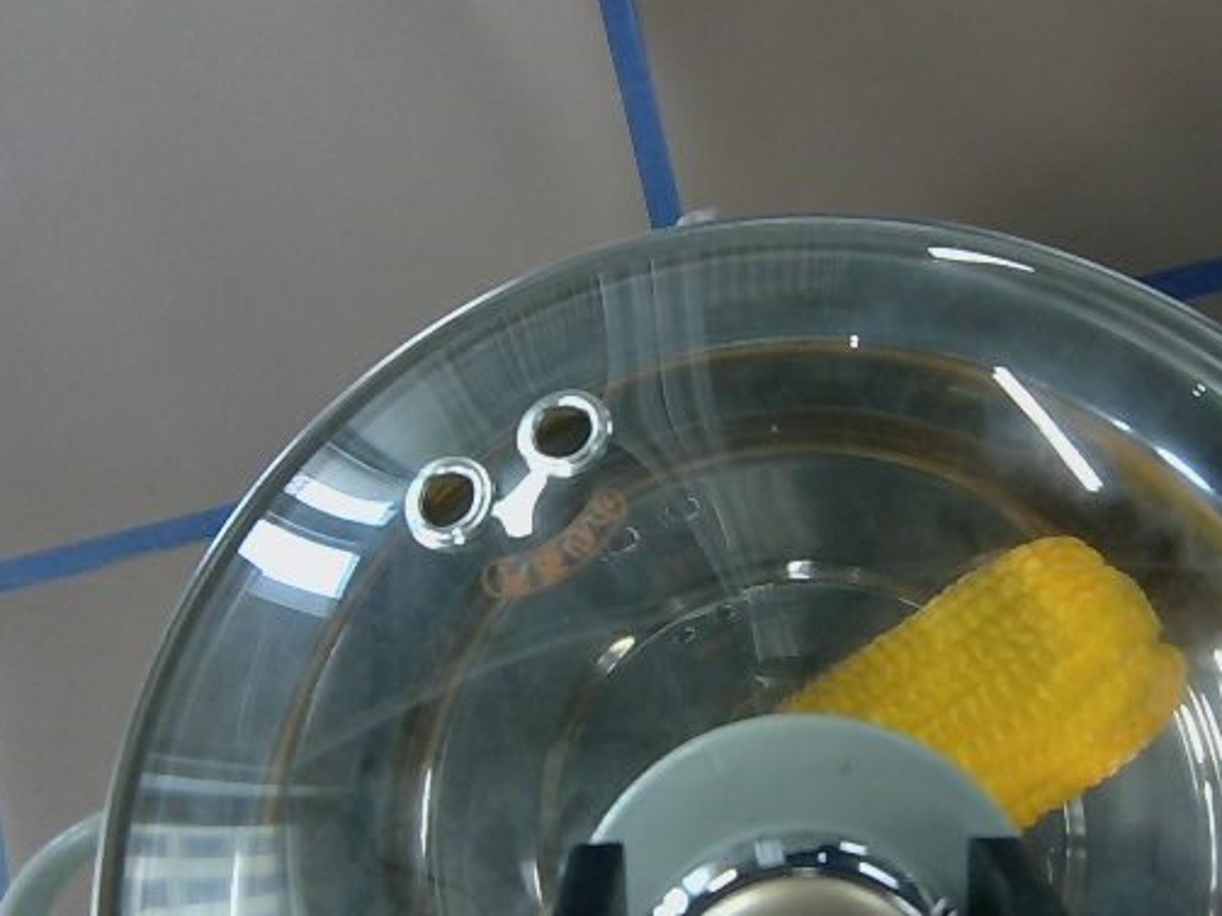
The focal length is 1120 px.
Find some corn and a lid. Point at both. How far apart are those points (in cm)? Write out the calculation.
Corn: at (1031, 671), depth ≈ 22.3 cm
Lid: at (734, 475), depth ≈ 24.6 cm
Difference across the image ≈ 7.1 cm
Depth difference = 24.6 - 22.3 = 2.3 cm
Straight-line distance = √(difference across the image² + depth difference²) = √(7.1² + 2.3²) = 7.5 cm
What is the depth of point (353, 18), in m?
0.360
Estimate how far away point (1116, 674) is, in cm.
22.2
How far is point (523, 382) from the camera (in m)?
0.216
